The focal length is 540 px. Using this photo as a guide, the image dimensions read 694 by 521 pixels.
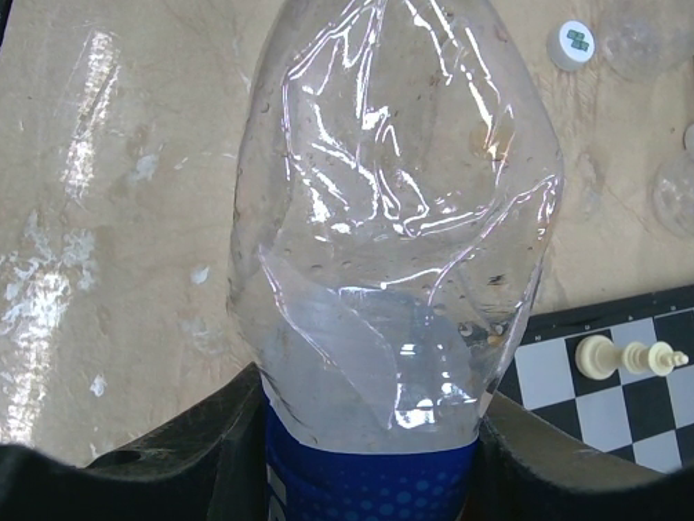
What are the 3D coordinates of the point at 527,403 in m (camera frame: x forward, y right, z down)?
(0.297, 0.102, 0.080)

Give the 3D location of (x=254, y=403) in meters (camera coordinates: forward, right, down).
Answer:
(0.101, -0.017, 0.027)

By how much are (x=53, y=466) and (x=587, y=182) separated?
373 mm

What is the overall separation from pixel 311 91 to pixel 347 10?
0.012m

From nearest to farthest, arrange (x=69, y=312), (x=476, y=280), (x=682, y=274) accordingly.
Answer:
(x=476, y=280) < (x=69, y=312) < (x=682, y=274)

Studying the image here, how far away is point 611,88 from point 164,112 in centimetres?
29.7

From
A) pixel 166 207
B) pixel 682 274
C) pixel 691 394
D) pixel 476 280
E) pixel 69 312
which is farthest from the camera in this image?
pixel 682 274

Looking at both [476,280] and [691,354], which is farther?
[691,354]

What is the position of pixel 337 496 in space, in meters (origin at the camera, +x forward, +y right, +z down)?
(0.081, -0.001, 0.036)

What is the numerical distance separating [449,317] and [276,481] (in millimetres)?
42

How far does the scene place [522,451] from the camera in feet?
0.243

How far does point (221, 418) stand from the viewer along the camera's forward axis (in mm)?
92

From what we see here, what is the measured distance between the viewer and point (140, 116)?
28.0 centimetres

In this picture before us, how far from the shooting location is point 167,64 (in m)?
0.288

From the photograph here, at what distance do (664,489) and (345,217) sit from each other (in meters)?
0.047

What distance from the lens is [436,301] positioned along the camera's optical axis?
74 mm

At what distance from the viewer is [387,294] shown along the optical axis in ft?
0.240

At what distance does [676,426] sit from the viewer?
32.6 centimetres

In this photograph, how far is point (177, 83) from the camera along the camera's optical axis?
288 millimetres

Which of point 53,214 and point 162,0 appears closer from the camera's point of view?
point 53,214

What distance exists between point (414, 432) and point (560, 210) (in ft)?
1.009

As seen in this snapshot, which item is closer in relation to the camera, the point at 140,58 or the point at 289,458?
the point at 289,458

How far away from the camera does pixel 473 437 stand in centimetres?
8.5
